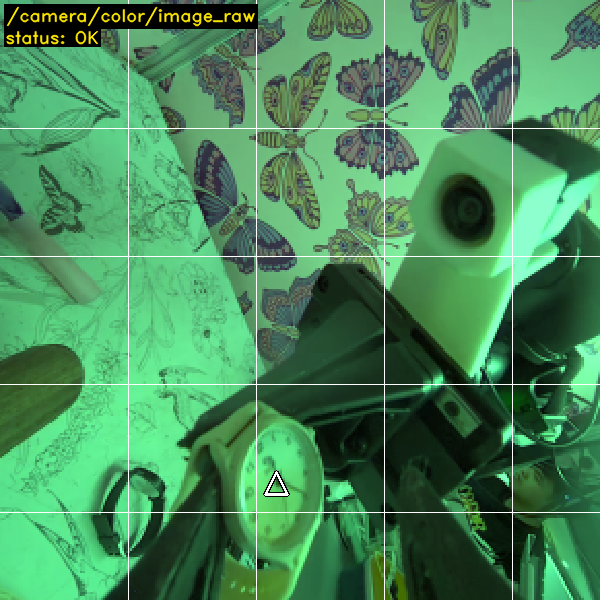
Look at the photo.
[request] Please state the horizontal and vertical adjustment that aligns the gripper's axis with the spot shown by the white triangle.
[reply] left: 11 millimeters, up: 4 millimeters
